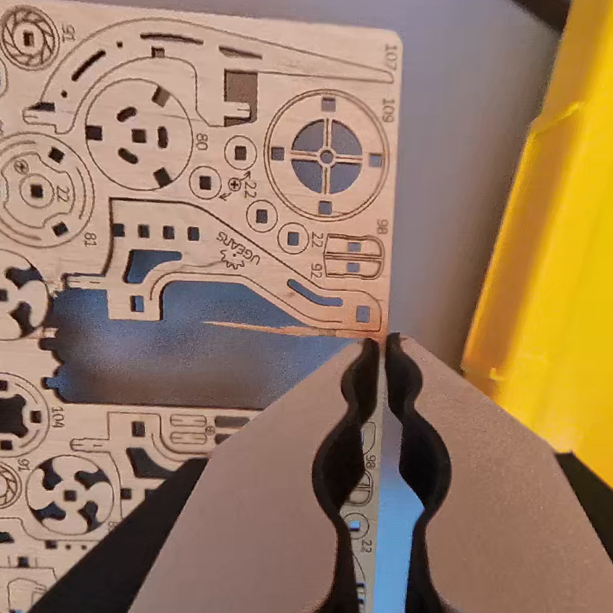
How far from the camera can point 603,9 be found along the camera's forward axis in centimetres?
16.2

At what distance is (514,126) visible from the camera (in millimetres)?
208

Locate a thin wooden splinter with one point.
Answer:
[274,325]

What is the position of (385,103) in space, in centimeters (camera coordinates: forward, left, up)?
(15.2, -2.2, 4.8)

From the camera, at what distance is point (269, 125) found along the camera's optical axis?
6.04 inches

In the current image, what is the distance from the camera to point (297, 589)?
0.228 feet

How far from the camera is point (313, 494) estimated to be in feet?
0.28

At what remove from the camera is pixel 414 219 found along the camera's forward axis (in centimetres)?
20.3

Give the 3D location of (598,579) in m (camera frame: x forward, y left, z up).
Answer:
(0.065, -0.037, -0.035)

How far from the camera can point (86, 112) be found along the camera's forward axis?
0.16 m

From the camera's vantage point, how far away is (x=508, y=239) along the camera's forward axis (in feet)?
0.58
